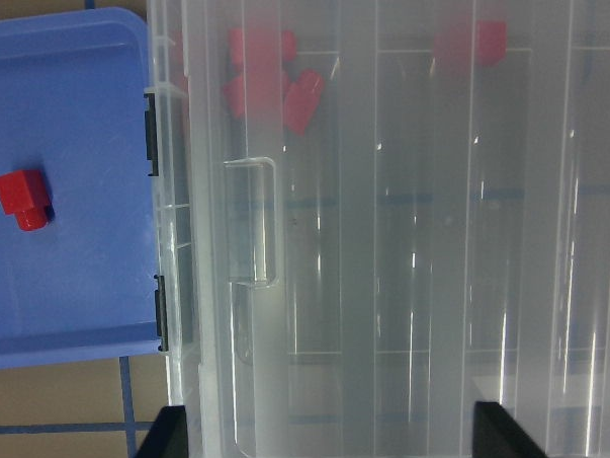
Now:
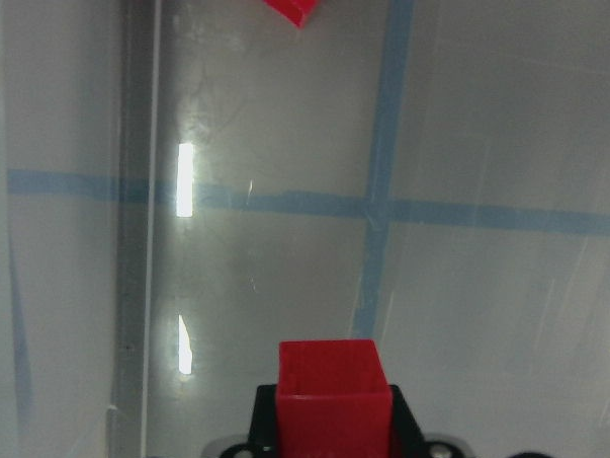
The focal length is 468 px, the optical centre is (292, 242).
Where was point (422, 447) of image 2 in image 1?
on the gripper
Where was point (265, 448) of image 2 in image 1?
on the gripper
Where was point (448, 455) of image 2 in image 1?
on the gripper
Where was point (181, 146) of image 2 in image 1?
[260, 188]
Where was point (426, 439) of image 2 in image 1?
on the gripper
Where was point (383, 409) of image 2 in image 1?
on the gripper
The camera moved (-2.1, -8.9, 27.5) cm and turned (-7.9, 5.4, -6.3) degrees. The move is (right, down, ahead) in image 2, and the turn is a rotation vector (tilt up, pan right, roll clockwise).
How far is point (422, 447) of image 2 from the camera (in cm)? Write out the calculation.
In image 1: it moves with the camera, so can't triangulate
Depth ≈ 11.6 cm
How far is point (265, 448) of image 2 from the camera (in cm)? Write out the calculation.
In image 1: it moves with the camera, so can't triangulate
Depth ≈ 11.8 cm
